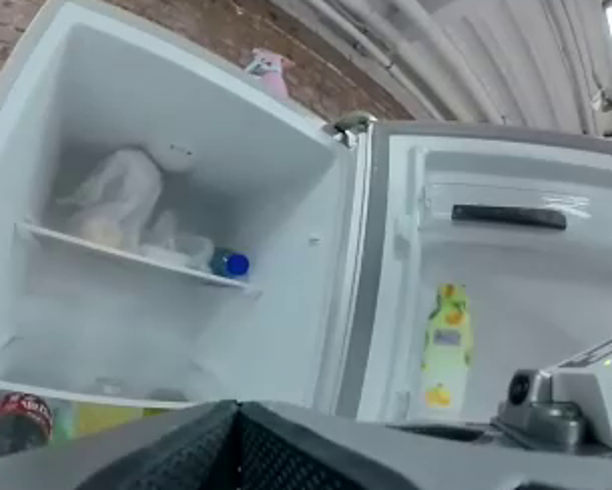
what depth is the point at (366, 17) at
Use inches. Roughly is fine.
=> Looks like 49 inches.
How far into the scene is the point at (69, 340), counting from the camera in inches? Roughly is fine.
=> It's roughly 20 inches from the lens.
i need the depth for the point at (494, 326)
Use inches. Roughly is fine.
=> Looks like 13 inches.
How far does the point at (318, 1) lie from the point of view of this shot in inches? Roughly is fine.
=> Roughly 45 inches.
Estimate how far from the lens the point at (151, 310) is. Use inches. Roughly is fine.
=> The camera is 26 inches from the point at (151, 310).
